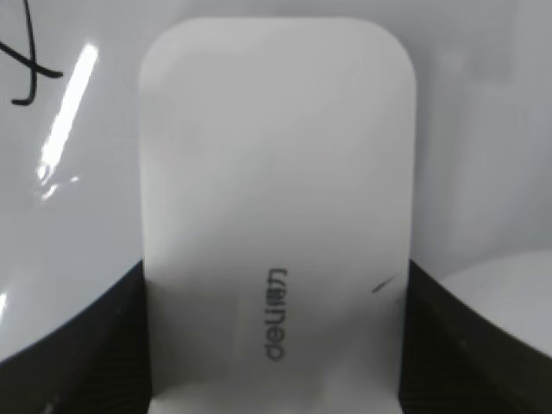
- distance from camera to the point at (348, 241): 9.6 centimeters.
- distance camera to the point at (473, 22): 11.3 centimeters.
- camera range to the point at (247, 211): 9.4 centimeters.
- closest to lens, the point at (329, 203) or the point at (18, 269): The point at (329, 203).
